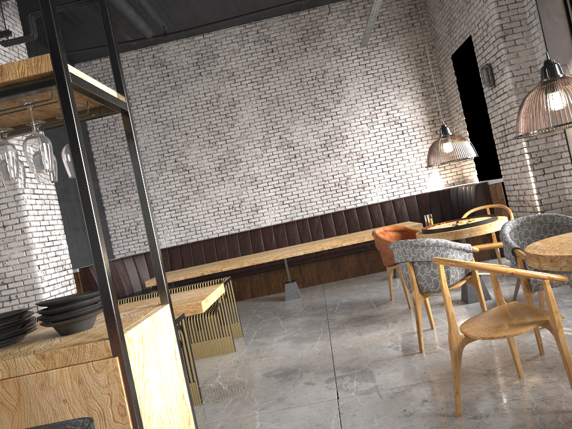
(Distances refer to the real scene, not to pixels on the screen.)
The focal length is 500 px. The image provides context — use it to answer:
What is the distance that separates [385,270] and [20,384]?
7156 millimetres

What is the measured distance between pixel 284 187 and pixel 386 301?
3898mm

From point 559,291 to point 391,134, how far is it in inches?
197

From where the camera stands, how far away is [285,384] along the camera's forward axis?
3.92 meters

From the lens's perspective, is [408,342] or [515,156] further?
[515,156]

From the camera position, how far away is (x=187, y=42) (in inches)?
375

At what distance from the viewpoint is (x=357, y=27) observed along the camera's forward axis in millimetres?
9345

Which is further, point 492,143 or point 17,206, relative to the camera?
point 492,143

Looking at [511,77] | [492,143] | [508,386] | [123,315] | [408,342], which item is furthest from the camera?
[492,143]

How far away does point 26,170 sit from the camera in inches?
244

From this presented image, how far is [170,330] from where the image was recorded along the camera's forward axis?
7.16 ft

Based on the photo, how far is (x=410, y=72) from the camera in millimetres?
9297

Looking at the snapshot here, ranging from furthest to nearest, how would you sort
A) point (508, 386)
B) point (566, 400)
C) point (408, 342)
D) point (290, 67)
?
point (290, 67)
point (408, 342)
point (508, 386)
point (566, 400)

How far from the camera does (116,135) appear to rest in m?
9.60

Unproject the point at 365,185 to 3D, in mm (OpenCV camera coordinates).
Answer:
(1490, -351, 9336)

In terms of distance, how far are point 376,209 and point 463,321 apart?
4.39 meters

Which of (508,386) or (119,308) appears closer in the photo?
(508,386)

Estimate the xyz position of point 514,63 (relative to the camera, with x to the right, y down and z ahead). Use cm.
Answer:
(263, -162, 569)

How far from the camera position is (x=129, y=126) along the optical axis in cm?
226

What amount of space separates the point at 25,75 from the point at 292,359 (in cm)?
352

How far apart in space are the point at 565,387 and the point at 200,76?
26.9ft

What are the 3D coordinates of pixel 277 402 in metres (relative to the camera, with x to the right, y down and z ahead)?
(-0.06, 1.43, 3.58)

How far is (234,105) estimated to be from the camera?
9481mm
